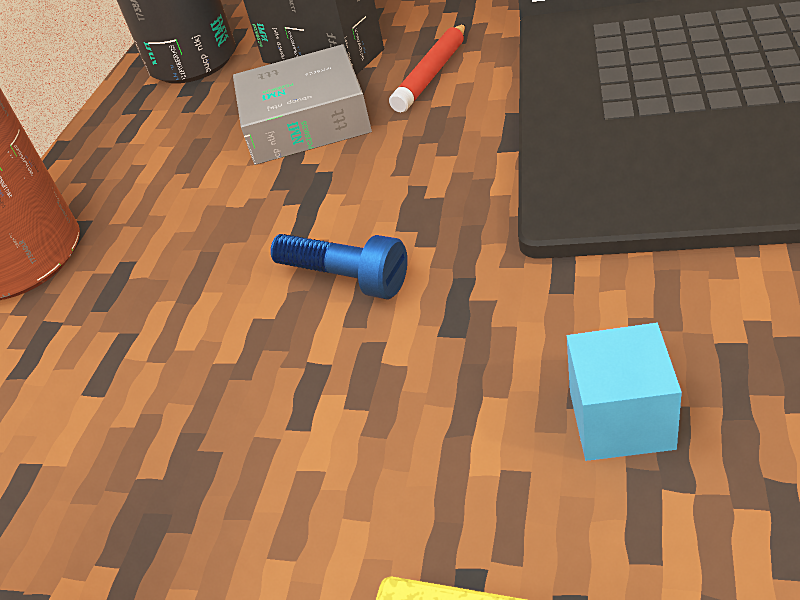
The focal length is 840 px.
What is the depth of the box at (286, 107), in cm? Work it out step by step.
Real span: about 7.6 cm
Edge pixels: (240, 120), (360, 87)
Span in pixels = sqrt((360 - 240)^2 + (120 - 87)^2) = 124 px
Depth = focal length * real span / span in pixels = 840 * 7.6 / 124 = 51.5 cm
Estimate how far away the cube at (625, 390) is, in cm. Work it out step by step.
Real span: about 4.9 cm
Edge pixels: (617, 328), (634, 454)
Span in pixels = sqrt((634 - 617)^2 + (454 - 328)^2) = 127 px
Depth = focal length * real span / span in pixels = 840 * 4.9 / 127 = 32.4 cm
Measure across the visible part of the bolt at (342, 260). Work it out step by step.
Real span: about 7.2 cm
Edge pixels: (271, 248), (406, 271)
Span in pixels = sqrt((406 - 271)^2 + (271 - 248)^2) = 137 px
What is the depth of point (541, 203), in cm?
43.1
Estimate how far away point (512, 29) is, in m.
0.59
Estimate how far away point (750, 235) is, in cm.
39.3
